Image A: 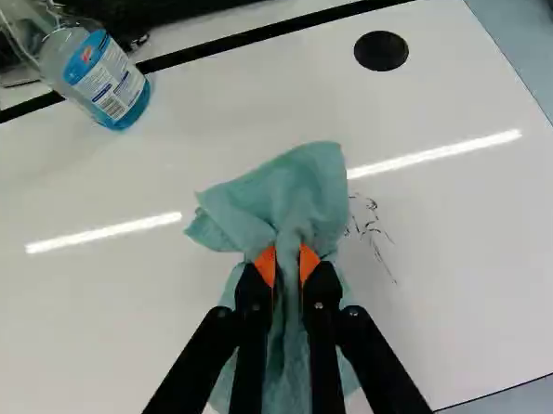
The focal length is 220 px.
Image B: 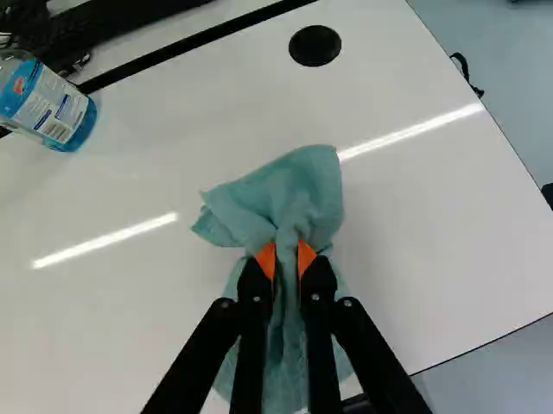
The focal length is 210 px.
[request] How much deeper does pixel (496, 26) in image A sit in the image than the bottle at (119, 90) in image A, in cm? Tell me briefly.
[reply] Looks like 88.1 cm.
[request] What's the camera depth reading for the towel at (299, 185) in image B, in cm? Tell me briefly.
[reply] I'd say 14.6 cm.
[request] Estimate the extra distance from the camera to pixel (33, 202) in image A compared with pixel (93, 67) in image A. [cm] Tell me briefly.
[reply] Pixel (33, 202) in image A is farther by 6.4 cm.
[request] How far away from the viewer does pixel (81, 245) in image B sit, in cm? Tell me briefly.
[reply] I'd say 31.7 cm.
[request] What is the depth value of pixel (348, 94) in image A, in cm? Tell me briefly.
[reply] Roughly 36.0 cm from the viewpoint.
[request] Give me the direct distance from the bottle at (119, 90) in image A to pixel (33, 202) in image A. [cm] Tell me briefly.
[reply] ~24.0 cm
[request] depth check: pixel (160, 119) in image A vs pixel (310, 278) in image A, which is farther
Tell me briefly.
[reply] Pixel (160, 119) in image A is further.
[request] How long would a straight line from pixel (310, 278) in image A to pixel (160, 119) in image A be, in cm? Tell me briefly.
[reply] They're about 39.8 cm apart.
